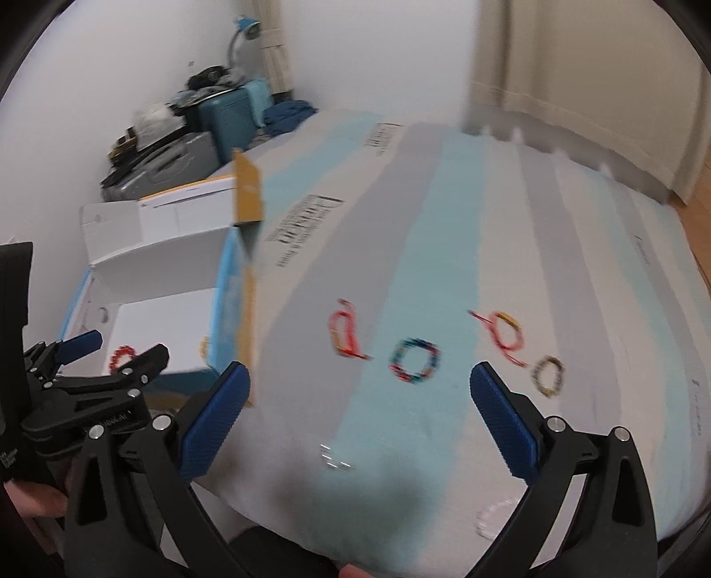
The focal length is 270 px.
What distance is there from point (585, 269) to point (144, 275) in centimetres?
93.7

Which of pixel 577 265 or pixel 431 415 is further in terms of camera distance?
pixel 577 265

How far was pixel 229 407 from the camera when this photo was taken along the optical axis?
3.43 inches

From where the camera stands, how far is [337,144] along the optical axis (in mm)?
897

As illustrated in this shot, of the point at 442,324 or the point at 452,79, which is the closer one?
the point at 442,324

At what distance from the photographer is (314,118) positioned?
41.13 inches

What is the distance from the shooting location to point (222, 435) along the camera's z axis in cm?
7.8

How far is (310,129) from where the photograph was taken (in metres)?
0.995

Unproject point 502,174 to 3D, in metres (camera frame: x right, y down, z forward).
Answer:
(0.461, -0.384, 0.765)

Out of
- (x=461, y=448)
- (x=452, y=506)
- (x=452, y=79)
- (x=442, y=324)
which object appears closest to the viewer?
(x=452, y=506)

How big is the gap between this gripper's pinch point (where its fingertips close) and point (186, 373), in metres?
0.208

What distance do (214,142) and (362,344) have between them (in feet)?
3.355

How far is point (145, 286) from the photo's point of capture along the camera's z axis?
402mm

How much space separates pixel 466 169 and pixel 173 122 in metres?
1.044

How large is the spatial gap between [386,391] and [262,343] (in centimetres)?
19.1

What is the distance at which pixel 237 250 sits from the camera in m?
0.373

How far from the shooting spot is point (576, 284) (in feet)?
1.499

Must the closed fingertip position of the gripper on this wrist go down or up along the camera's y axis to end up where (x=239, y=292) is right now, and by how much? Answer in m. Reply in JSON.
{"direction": "up", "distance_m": 0.033}

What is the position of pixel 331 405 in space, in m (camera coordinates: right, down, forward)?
(-0.040, 0.146, 0.324)

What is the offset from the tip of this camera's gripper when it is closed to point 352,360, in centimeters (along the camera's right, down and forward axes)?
(-1.5, 6.0, 23.5)

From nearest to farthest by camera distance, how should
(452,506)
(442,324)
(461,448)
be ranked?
(452,506), (461,448), (442,324)

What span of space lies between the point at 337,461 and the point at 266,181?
73.9 centimetres

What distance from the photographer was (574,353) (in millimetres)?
350

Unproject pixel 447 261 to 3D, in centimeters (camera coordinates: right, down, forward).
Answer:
(16.0, -5.4, 49.9)

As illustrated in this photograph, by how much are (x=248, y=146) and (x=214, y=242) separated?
2.854 feet

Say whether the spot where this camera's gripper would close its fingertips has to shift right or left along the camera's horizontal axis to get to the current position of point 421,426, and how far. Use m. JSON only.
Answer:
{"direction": "right", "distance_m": 0.072}

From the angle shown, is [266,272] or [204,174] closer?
[266,272]
